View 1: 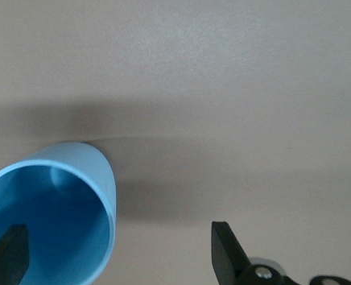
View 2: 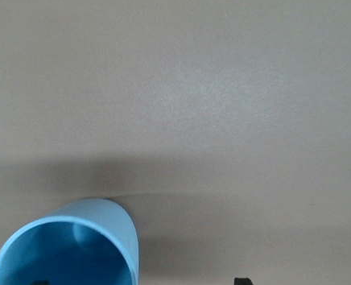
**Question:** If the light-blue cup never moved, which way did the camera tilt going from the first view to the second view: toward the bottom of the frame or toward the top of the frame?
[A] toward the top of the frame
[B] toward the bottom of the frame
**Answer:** [A]

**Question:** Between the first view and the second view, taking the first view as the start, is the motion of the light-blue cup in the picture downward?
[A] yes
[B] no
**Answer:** [A]

